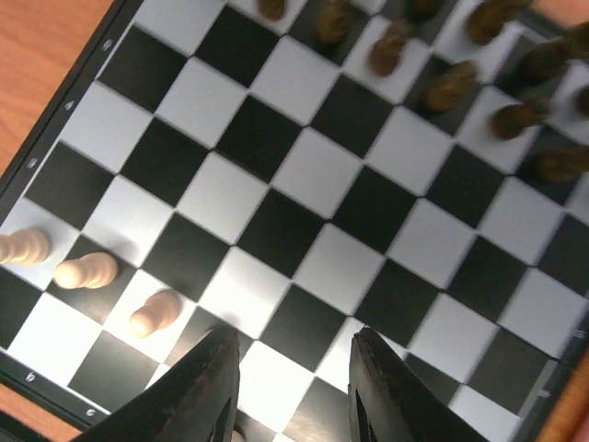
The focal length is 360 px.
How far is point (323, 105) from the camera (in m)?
0.169
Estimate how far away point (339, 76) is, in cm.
17.0
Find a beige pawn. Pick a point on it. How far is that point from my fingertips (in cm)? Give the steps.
Where the fingertips would meet: at (299, 348), depth ~ 9.5 cm
Beige pawn: at (25, 248), depth ~ 15.2 cm
Forward = object depth - fingertip depth = 15.2 - 9.5 = 5.7 cm
Right of the fingertips ~ -11.6 cm
Down from the fingertips ~ -2.2 cm
Total distance = sqrt(forward**2 + right**2 + down**2) = sqrt(5.7**2 + (-11.6)**2 + (-2.2)**2) = 13.1 cm
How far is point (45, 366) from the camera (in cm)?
16.3
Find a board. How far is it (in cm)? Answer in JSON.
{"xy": [274, 183], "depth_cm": 16.7}
